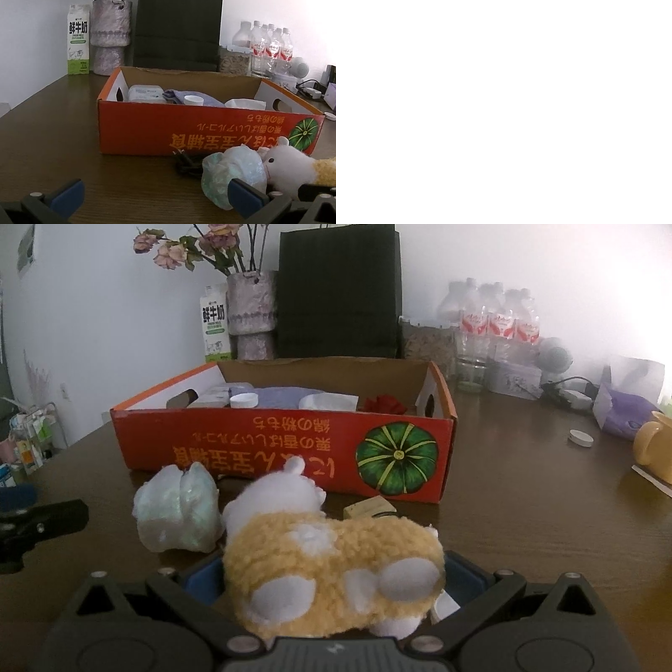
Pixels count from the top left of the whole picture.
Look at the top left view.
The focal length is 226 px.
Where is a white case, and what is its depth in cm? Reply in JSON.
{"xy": [146, 93], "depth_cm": 38.2}
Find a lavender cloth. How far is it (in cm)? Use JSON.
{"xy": [211, 100], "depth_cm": 38.2}
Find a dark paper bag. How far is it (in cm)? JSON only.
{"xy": [179, 22], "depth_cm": 61.7}
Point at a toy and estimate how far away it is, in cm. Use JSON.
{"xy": [309, 167], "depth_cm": 18.7}
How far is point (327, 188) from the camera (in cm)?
14.5
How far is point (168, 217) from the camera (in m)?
0.197
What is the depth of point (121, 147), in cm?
27.8
